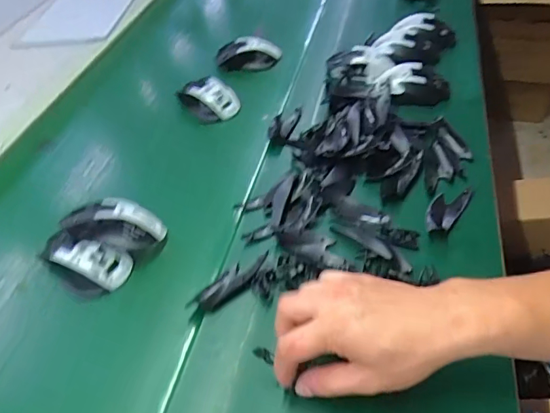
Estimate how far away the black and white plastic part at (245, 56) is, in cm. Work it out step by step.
Opposite edges: (216, 54), (282, 54)
Actual span ≈ 11.8 cm
Span in the image = 282 - 216 = 66 px
Focal length ≈ 470 px
Distance = focal length * actual span / span in the image = 470 * 11.8 / 66 = 84.0 cm
